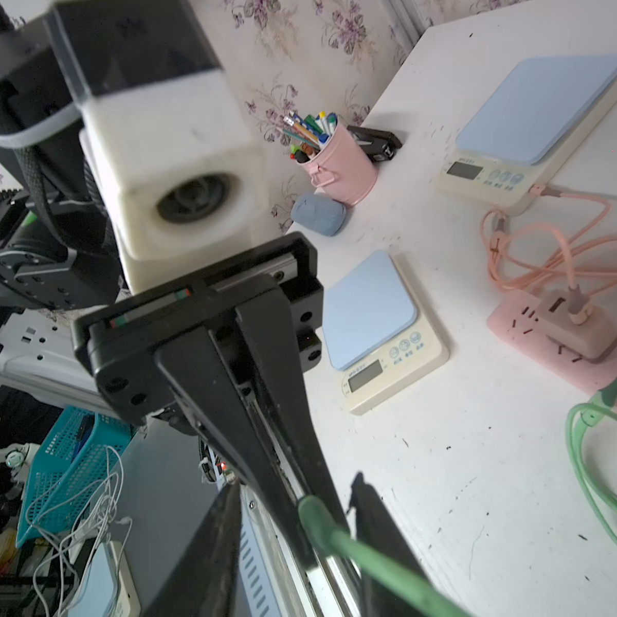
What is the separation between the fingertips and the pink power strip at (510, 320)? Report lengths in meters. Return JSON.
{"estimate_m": 0.307}

